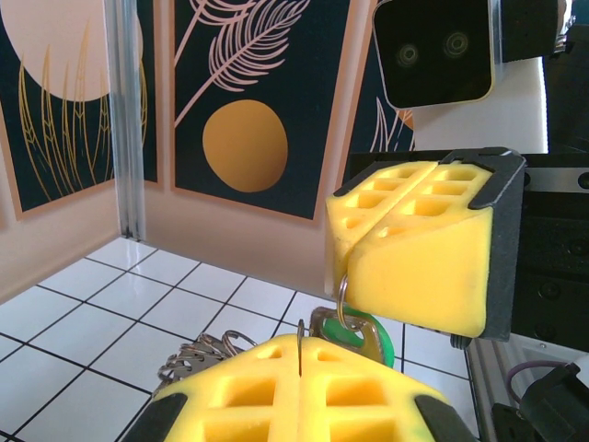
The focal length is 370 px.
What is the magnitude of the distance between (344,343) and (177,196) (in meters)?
0.747

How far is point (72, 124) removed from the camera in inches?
24.94

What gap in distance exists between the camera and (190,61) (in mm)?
668

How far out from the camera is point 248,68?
0.643m

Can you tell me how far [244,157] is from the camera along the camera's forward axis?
0.713 m

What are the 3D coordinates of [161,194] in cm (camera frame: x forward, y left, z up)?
(80.0, 28.9, 6.2)

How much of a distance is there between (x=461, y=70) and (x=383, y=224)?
76 mm

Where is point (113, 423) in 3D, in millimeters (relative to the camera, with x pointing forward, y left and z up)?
(408, 203, -226)

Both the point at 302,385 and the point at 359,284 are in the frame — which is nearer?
the point at 302,385

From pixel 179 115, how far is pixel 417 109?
2.102ft

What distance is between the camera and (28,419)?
0.399 metres

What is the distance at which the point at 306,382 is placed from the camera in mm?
69

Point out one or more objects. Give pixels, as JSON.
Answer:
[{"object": "green key", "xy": [387, 346]}]

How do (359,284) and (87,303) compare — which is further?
(87,303)

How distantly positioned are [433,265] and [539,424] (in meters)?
0.394

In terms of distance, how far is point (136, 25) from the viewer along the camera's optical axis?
0.666 metres

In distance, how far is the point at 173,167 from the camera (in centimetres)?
76.5

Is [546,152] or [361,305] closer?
[361,305]
